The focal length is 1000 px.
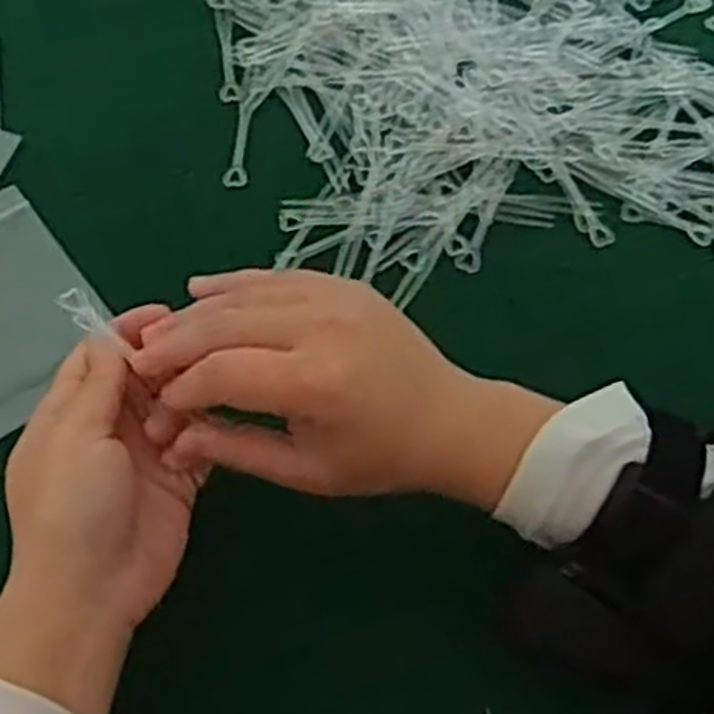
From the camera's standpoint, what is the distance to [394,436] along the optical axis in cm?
35.6

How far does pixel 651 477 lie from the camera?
0.372 metres

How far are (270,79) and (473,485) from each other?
27.8cm

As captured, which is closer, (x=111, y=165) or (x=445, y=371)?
(x=445, y=371)

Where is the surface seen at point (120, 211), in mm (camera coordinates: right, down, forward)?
(-120, -73, 507)

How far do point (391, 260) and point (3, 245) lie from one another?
0.628 feet

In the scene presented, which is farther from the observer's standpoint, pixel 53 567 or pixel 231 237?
pixel 231 237

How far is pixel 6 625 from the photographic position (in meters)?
0.343

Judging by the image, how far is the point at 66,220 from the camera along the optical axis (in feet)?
1.643

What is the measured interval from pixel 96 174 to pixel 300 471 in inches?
8.97

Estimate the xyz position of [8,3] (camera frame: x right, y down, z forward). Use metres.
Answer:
(-0.198, -0.200, 0.572)

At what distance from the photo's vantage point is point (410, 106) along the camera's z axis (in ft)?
1.761

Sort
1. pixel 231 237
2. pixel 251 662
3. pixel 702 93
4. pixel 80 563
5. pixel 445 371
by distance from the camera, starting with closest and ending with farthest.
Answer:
1. pixel 80 563
2. pixel 445 371
3. pixel 231 237
4. pixel 702 93
5. pixel 251 662

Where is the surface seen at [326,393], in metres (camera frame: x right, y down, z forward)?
(-0.010, 0.013, 0.343)

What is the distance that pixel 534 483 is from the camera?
371 mm

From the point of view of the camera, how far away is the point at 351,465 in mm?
368

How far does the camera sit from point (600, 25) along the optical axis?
57.6cm

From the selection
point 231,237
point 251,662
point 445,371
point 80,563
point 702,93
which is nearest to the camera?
point 80,563

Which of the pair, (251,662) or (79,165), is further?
(251,662)

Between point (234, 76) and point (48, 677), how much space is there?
342mm

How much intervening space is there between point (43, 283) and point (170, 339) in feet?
0.451

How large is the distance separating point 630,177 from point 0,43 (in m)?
0.348

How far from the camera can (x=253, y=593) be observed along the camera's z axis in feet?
2.219
